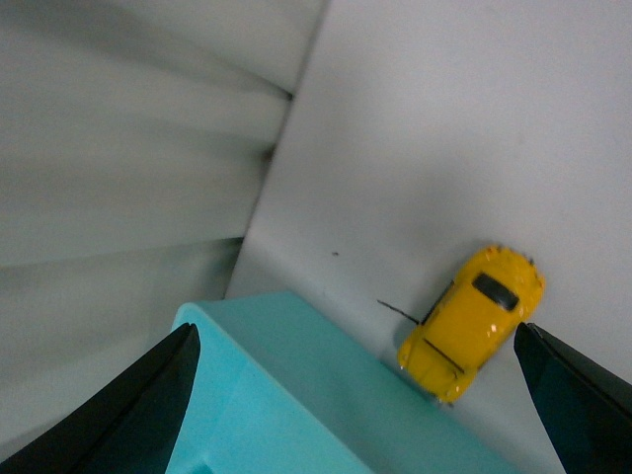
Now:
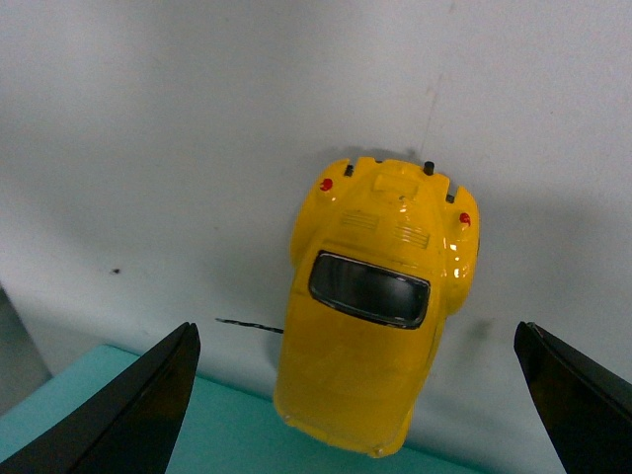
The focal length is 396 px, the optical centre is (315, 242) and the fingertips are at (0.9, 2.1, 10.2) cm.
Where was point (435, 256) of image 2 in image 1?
[525, 292]
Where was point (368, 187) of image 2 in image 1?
[506, 258]
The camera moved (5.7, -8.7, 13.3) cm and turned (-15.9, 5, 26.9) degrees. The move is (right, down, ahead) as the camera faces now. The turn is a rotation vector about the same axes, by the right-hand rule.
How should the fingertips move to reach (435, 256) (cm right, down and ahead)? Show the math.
In image 1: (525, 292)
Lens distortion: small
With the camera's turn undone = (525, 292) rotated by (15.9, -5, -26.9) degrees = (465, 93)
Shift in y = 93 - 256 = -163 px
Pixels from centre = 93 - 242 = -149 px
Depth = (focal length · move down - pixels from centre · move ahead) / shift = (396 · (-8.7) - (-149) · 13.3) / (-163) = (-3445.2 - (-1981.7)) / (-163) = -1463.5 / (-163) = 9.0 cm
Right of the camera = (x - centre x) · depth / focal length = (435 - 315) · 9.0 / 396 = 2.7 cm
Down from the camera = (y - centre y) · depth / focal length = (256 - 242) · 9.0 / 396 = 0.3 cm
Offset = (right, down, depth) - fingertips = (2.7, 0.3, 9.0) - (0.9, 2.1, 10.2) = (1.8, -1.8, -1.2) cm
Between the fingers? no
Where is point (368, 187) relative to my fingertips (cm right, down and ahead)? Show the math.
In image 1: (506, 258)
Lens distortion: small
With the camera's turn undone = (506, 258) rotated by (15.9, -5, -26.9) degrees = (436, 68)
Shift in y = 68 - 187 = -119 px
Pixels from centre = 68 - 242 = -174 px
Depth = (focal length · move down - pixels from centre · move ahead) / shift = (396 · (-8.7) - (-174) · 13.3) / (-119) = (-3445.2 - (-2314.2)) / (-119) = -1131 / (-119) = 9.5 cm
Right of the camera = (x - centre x) · depth / focal length = (368 - 315) · 9.5 / 396 = 1.3 cm
Down from the camera = (y - centre y) · depth / focal length = (187 - 242) · 9.5 / 396 = -1.3 cm
Offset = (right, down, depth) - fingertips = (1.3, -1.3, 9.5) - (0.9, 2.1, 10.2) = (0.4, -3.4, -0.7) cm
Between the fingers? no
